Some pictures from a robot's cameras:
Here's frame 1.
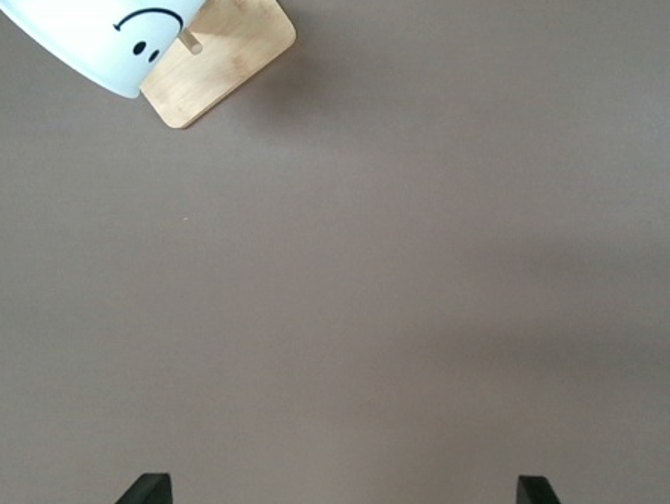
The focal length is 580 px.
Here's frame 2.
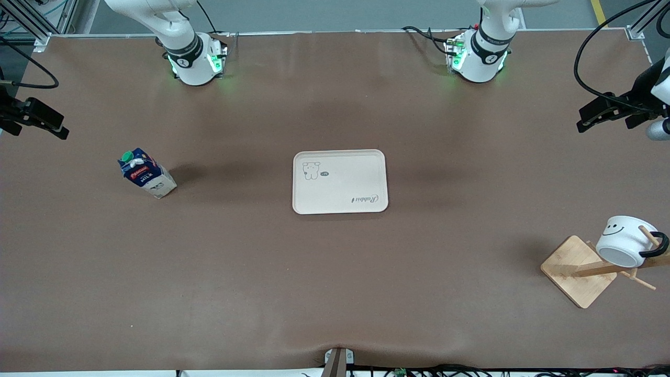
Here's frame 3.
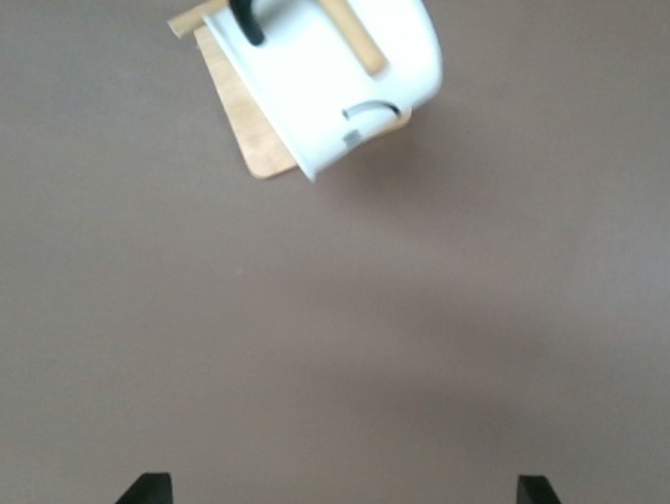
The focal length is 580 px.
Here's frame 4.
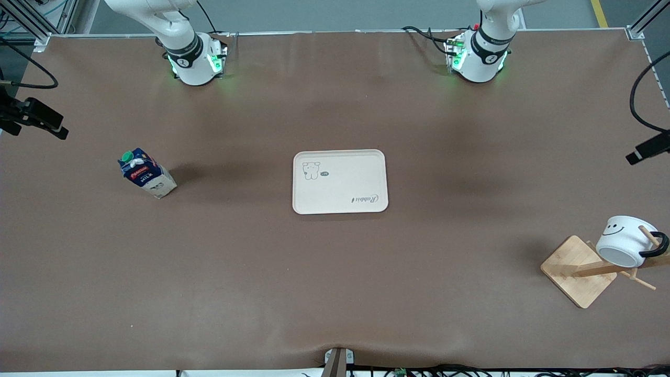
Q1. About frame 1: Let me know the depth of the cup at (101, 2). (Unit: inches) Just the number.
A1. 12.7

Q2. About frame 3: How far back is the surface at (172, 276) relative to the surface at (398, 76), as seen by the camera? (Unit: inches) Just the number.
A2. 11.5

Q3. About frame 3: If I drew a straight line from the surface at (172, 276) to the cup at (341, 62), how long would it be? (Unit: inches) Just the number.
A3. 14.1

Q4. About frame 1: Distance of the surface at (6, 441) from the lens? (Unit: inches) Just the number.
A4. 27.1

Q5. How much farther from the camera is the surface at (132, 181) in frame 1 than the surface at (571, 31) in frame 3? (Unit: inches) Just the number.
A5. 3.3

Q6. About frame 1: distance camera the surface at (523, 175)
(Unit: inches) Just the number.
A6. 23.1

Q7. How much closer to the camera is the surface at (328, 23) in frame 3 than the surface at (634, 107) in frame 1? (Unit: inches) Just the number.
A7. 12.0

